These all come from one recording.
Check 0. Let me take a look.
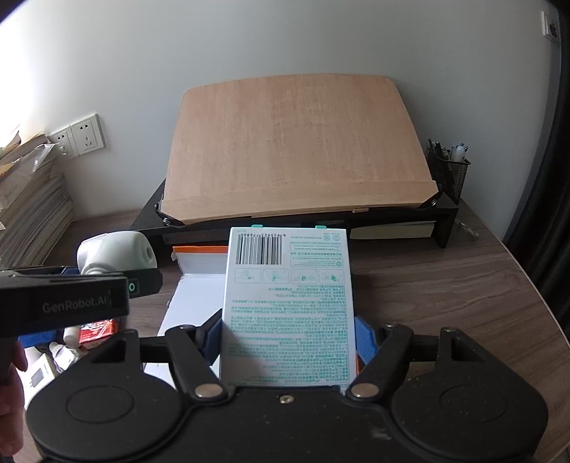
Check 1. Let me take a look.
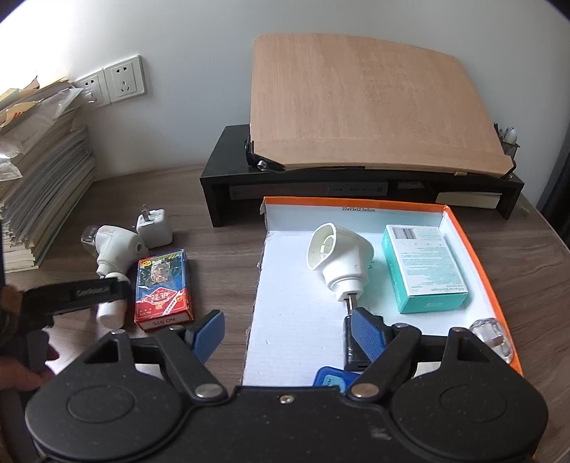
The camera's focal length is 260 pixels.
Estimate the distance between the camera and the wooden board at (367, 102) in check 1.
approx. 31.8 cm
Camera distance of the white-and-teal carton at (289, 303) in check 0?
approx. 12.1 cm
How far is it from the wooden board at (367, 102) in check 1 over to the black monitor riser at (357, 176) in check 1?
approx. 11.4 cm
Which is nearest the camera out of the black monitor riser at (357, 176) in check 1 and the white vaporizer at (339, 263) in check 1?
the white vaporizer
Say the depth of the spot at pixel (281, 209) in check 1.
approx. 30.9 cm
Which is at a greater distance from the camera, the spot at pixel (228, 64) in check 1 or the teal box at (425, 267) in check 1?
the spot at pixel (228, 64) in check 1
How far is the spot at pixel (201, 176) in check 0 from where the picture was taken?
approx. 35.8 cm
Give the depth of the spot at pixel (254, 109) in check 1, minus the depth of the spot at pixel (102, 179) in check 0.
-19.6 cm
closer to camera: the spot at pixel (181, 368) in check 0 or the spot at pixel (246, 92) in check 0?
the spot at pixel (181, 368) in check 0
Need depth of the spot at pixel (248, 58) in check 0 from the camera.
approx. 39.9 cm
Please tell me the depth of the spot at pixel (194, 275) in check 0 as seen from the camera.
approx. 36.2 cm
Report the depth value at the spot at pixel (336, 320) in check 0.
approx. 11.7 cm
